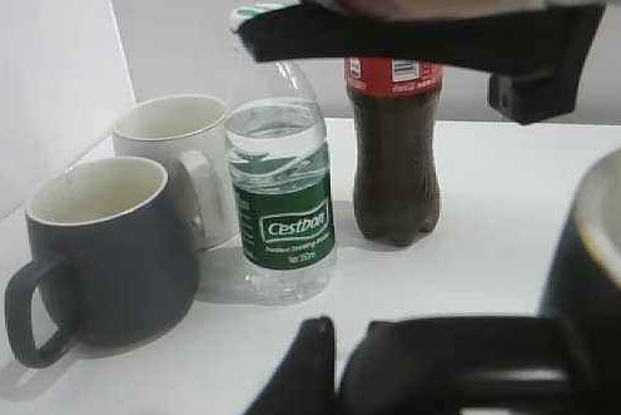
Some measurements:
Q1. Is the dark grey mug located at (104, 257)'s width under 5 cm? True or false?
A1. false

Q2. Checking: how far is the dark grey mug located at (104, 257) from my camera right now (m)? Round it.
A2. 0.33 m

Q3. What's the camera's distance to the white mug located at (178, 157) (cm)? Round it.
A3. 41 cm

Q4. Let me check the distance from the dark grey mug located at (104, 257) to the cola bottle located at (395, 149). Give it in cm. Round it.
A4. 19 cm

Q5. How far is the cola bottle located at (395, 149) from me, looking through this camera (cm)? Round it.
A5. 40 cm

